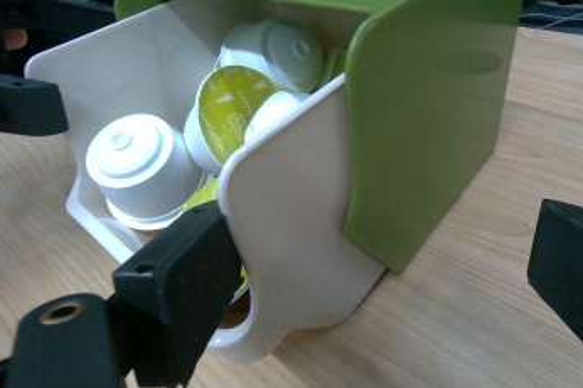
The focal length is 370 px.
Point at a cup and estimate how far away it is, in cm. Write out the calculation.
Pixel: (147, 174)
Edge pixels: (105, 194), (185, 146)
Apparent size = √((185 − 105)² + (194 − 146)²) = 93 px
True size ≈ 3.8 cm
Distance = focal length × true size / apparent size = 370 × 3.8 / 93 = 15.1 cm
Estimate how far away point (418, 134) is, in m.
0.143
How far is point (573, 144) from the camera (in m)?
0.240
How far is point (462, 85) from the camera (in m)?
0.160
